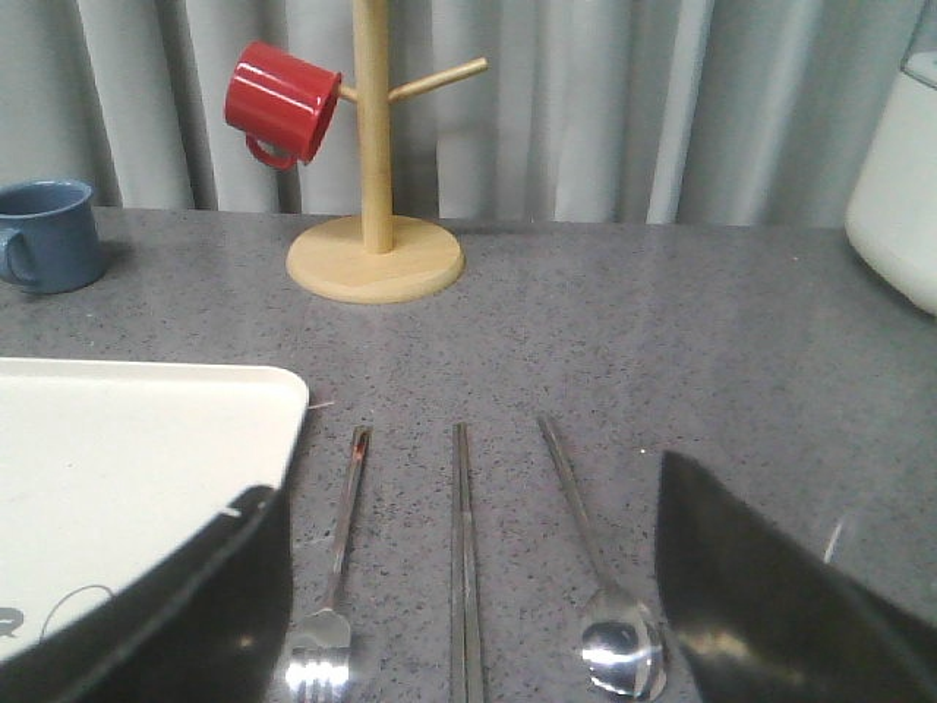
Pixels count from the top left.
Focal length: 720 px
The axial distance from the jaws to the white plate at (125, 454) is 26 cm.
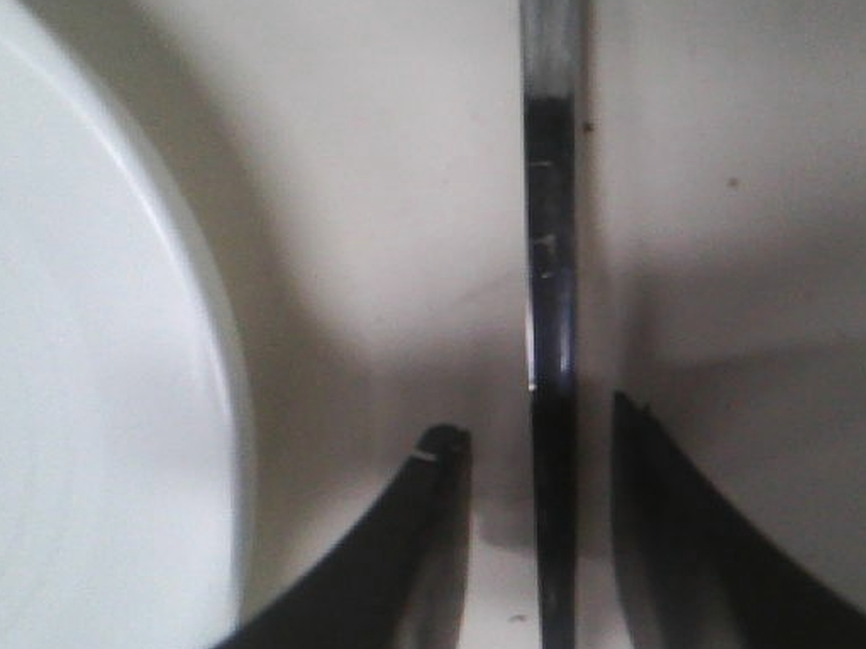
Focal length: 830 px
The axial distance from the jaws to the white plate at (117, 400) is 2 cm.
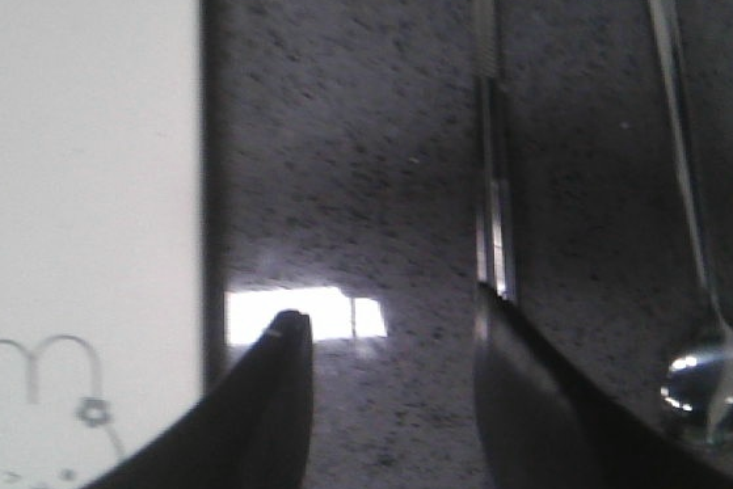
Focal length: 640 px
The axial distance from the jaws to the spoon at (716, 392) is 8 cm.
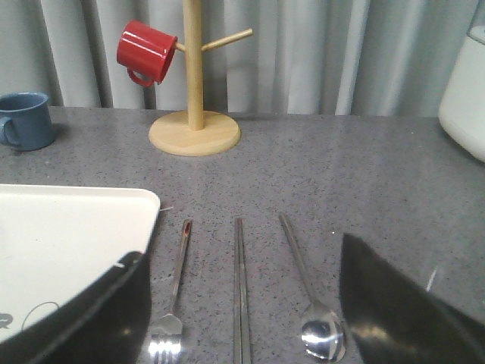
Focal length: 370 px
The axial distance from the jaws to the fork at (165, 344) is 14 cm.
